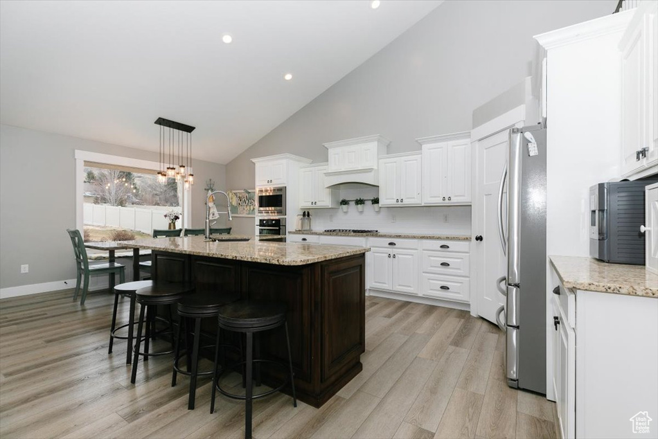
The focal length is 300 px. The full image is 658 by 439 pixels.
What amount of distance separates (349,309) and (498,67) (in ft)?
13.3

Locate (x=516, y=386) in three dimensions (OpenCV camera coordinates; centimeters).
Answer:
(129, 115, 206)

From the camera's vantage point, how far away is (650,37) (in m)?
1.37

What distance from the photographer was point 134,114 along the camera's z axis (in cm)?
491

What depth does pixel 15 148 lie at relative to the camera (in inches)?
176

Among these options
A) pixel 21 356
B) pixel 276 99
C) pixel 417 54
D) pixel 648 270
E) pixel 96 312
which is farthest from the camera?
pixel 276 99

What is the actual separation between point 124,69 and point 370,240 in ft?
13.6

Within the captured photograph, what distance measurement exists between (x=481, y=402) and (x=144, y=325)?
10.8 feet

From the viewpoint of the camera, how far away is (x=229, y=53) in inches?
171

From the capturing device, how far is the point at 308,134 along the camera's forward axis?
6.14 meters

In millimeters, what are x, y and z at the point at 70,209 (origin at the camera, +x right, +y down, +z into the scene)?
(-4287, -160, 4965)

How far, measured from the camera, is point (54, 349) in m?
2.68

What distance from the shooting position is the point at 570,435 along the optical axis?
118cm

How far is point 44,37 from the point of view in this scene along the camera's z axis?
3314 mm

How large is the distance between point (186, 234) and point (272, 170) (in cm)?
203

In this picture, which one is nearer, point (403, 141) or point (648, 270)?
point (648, 270)

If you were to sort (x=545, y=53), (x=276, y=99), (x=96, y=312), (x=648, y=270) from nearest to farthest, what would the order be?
(x=648, y=270)
(x=545, y=53)
(x=96, y=312)
(x=276, y=99)

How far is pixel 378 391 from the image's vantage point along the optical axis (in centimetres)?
206

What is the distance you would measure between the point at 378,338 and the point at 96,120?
5.37 m

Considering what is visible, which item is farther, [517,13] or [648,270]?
[517,13]

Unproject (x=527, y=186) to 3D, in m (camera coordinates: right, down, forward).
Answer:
(1.34, -0.22, 2.03)

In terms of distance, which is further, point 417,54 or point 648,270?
point 417,54

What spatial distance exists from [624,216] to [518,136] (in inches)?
31.0
